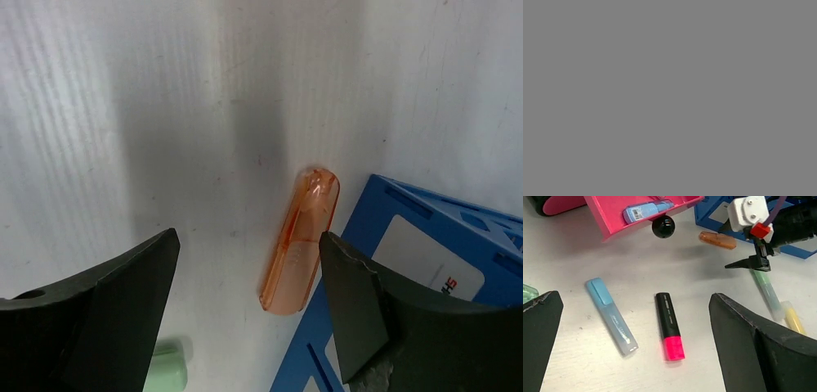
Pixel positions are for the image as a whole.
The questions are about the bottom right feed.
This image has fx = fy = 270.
the light blue highlighter at (x=612, y=316) broader than 1.1 centimeters
Yes.
Where along the depth axis is the light blue highlighter at (x=612, y=316), counting from the camera in cm? Round it.
38 centimeters.
Guess the length of the light blue highlighter at (x=612, y=316). In cm, please. Round it.
12 centimeters.
